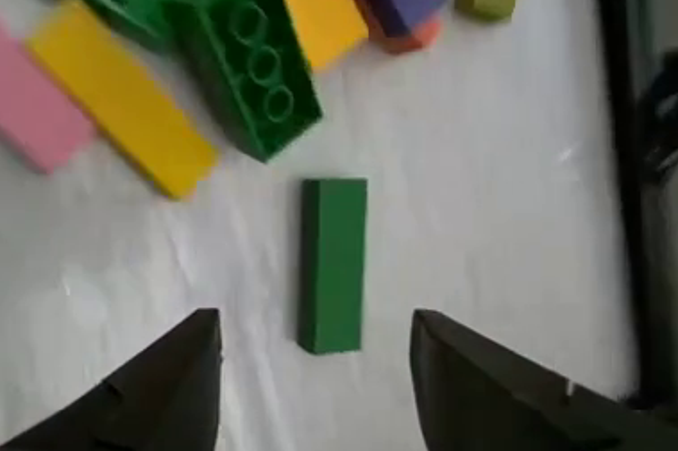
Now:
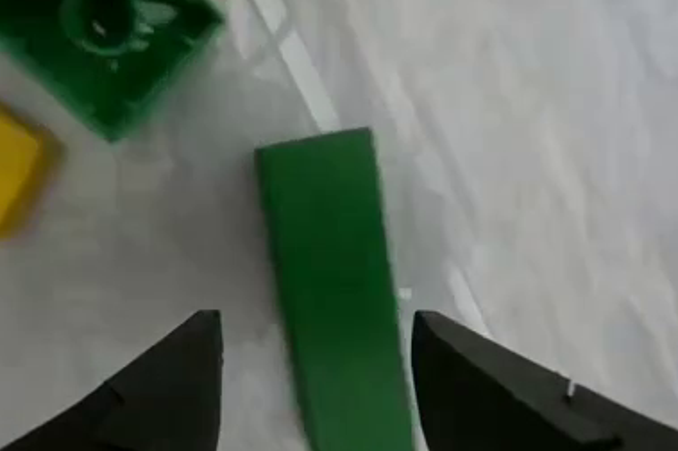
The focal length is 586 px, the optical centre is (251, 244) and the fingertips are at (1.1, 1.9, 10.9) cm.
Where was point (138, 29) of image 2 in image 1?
[286, 112]
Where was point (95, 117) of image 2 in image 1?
[264, 148]
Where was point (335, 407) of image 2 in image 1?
[327, 316]
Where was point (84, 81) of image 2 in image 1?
[258, 130]
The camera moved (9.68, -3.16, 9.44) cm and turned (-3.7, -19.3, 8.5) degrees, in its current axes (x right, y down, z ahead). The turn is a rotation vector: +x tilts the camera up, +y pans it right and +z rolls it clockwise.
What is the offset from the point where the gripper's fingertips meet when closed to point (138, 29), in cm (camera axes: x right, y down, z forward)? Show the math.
In image 1: (286, 112)
Lens distortion: small
Without the rotation = (286, 112) rotated by (3.7, 19.3, -8.5) degrees = (472, 40)
Disparity in x = 472 - 138 = 334 px
Pixels from centre = 472 - 251 = 221 px
Depth = (focal length * move right - pixels from centre * move ahead) / disparity = (586 * 9.68 - 221 * 9.44) / 334 = (5672.48 - 2086.24) / 334 = 3586.24 / 334 = 10.7 cm
Right of the camera = (x - centre x) * depth / focal length = (138 - 251) * 10.7 / 586 = -2.1 cm
Down from the camera = (y - centre y) * depth / focal length = (29 - 244) * 10.7 / 586 = -3.9 cm
Offset = (right, down, depth) - fingertips = (-2.1, -3.9, 10.7) - (1.1, 1.9, 10.9) = (-3.2, -5.8, -0.2) cm
Is that point where the fingertips would close? no
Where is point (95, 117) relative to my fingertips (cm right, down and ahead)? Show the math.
In image 1: (264, 148)
Lens distortion: small
Without the rotation = (264, 148) rotated by (3.7, 19.3, -8.5) degrees = (453, 85)
Disparity in x = 453 - 95 = 358 px
Pixels from centre = 453 - 251 = 202 px
Depth = (focal length * move right - pixels from centre * move ahead) / disparity = (586 * 9.68 - 202 * 9.44) / 358 = (5672.48 - 1906.88) / 358 = 3765.6 / 358 = 10.5 cm
Right of the camera = (x - centre x) * depth / focal length = (95 - 251) * 10.5 / 586 = -2.8 cm
Down from the camera = (y - centre y) * depth / focal length = (117 - 244) * 10.5 / 586 = -2.3 cm
Offset = (right, down, depth) - fingertips = (-2.8, -2.3, 10.5) - (1.1, 1.9, 10.9) = (-3.9, -4.2, -0.4) cm
Is that point where the fingertips would close? no
